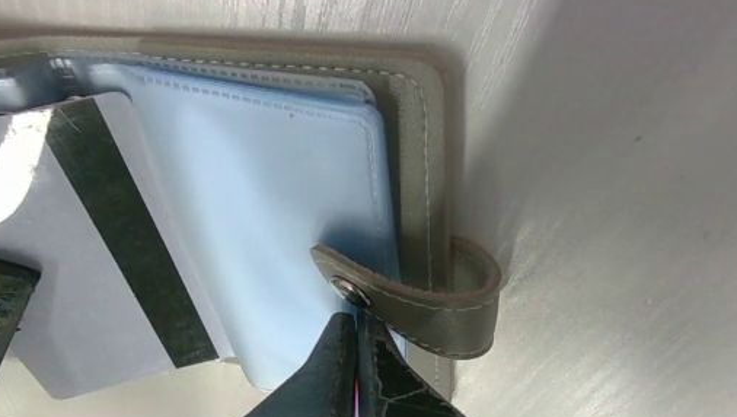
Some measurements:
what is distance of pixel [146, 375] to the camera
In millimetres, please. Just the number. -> 172
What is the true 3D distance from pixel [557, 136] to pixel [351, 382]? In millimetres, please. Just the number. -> 54
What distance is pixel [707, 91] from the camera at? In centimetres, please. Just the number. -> 9.6
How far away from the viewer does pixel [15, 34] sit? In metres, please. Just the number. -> 0.128
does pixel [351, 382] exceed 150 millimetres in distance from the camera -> no
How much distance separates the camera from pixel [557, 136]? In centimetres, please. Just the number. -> 10.8
